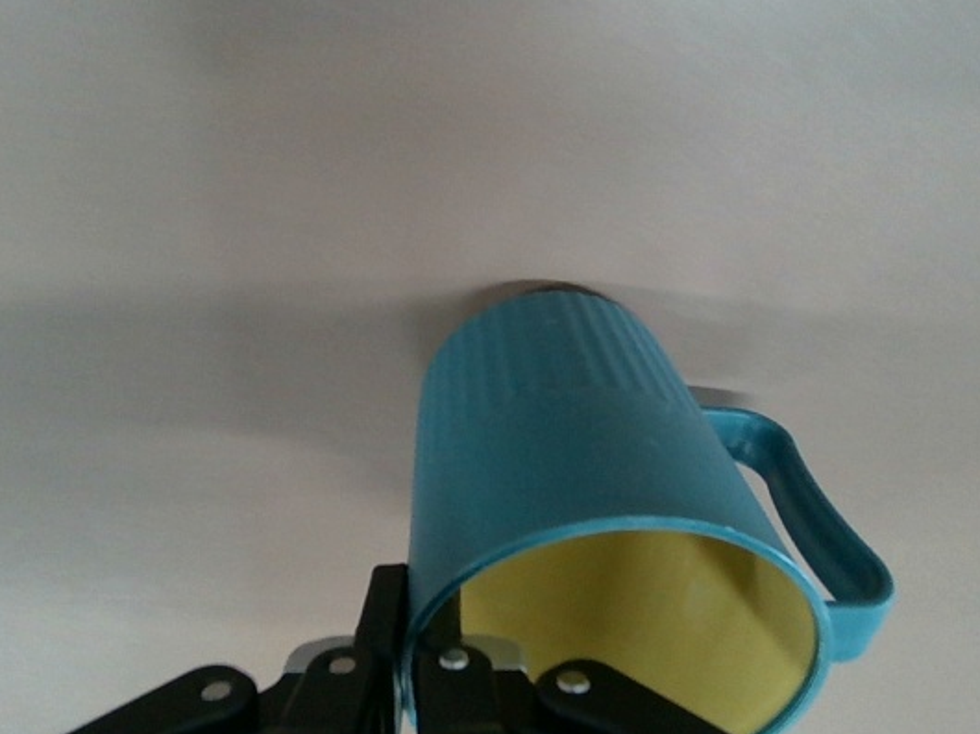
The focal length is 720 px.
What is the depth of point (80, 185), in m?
0.196
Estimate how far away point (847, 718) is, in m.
0.294
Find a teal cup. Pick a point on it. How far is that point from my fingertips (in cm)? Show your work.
Where the fingertips would meet: at (416, 603), depth ≈ 16.4 cm
Teal cup: at (592, 524), depth ≈ 12.3 cm
Forward = object depth − fingertip depth = 12.3 − 16.4 = -4.1 cm
Right of the fingertips ≈ 3.3 cm
Down from the fingertips ≈ -2.8 cm
Distance = √(forward² + right² + down²) = √((-4.1)² + 3.3² + (-2.8)²) = 6.0 cm
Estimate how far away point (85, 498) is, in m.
0.252
